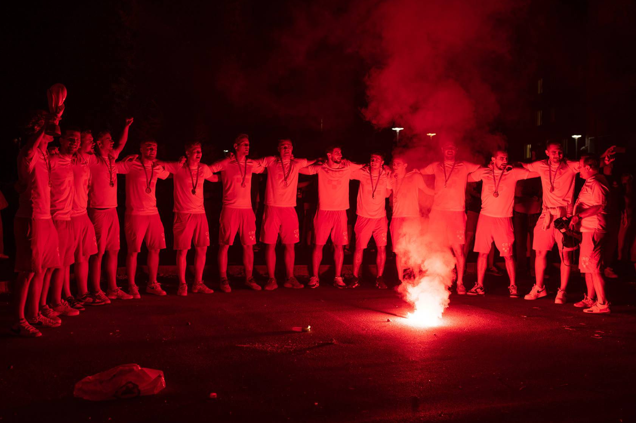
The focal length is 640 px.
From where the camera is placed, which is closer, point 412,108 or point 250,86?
point 412,108

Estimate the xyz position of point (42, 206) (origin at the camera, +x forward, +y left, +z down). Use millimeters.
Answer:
(7161, 3084, -51)

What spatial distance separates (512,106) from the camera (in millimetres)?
14867

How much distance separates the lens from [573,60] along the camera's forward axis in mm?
32884

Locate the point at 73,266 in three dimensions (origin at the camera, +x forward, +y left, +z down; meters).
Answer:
(10.97, 4.19, 0.94)

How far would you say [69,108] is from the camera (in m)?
18.5

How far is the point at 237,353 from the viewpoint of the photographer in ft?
21.4

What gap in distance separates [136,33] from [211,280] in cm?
980

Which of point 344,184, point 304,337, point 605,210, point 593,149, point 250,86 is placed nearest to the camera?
point 304,337

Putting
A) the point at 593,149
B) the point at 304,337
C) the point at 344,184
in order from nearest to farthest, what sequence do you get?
the point at 304,337 → the point at 344,184 → the point at 593,149

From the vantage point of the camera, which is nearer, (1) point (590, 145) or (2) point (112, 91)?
(2) point (112, 91)

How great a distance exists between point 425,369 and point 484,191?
4.68 meters

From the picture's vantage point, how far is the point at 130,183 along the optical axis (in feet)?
31.0

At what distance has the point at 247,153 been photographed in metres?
10.2

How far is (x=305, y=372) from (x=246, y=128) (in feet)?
48.3

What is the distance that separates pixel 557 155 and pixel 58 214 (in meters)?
6.96

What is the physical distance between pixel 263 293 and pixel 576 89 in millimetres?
29407

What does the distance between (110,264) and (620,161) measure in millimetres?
22794

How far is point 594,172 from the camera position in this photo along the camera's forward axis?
8880 millimetres

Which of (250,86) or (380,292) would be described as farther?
(250,86)

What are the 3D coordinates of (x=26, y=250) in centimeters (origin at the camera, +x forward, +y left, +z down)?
(699, 318, 43)

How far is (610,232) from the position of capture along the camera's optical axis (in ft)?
30.4

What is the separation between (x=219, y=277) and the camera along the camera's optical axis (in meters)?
11.2
